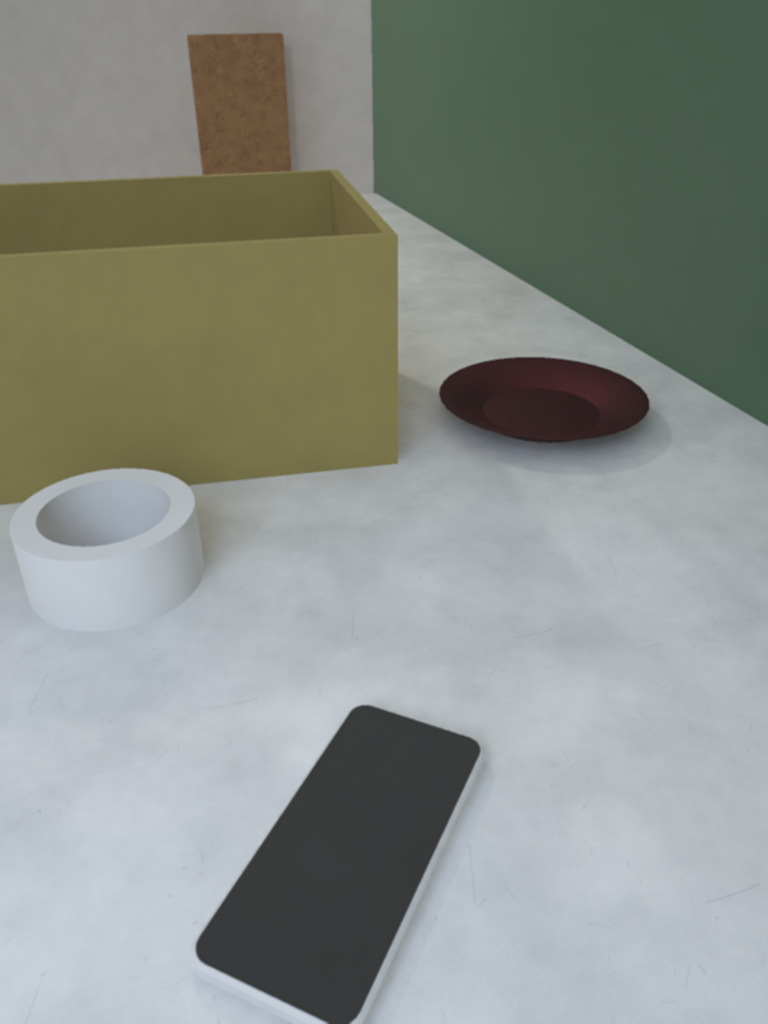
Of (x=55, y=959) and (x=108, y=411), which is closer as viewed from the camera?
(x=55, y=959)

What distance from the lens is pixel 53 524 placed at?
508 mm

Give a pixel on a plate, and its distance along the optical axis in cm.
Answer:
[544,399], 73.0 cm

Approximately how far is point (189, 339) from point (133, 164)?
8.348 ft

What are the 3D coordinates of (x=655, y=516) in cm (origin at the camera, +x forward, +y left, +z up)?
(57.2, -18.5, -0.3)

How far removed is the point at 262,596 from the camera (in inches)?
19.63

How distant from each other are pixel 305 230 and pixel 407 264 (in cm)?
36.1

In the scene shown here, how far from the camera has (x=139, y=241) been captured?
759 millimetres

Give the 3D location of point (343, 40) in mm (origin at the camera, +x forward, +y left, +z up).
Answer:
(2501, 121, 1405)

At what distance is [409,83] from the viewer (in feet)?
4.251

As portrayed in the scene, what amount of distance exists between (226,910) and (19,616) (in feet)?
0.795

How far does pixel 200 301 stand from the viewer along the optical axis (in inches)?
21.57

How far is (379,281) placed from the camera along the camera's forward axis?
565 mm

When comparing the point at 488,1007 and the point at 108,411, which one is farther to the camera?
the point at 108,411

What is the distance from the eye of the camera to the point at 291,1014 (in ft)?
0.939

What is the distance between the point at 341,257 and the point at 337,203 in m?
0.213

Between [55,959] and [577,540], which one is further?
[577,540]

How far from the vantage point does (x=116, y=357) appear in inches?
21.87
